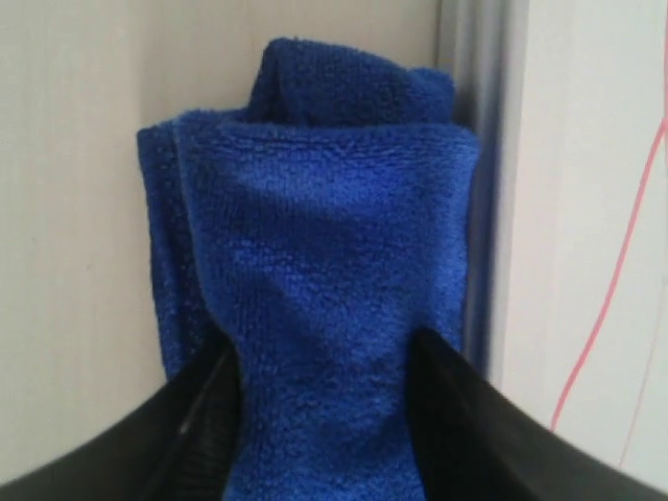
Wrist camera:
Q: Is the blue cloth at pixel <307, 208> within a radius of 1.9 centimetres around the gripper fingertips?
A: no
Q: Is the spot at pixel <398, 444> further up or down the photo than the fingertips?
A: down
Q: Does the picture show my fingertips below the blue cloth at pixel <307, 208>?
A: yes
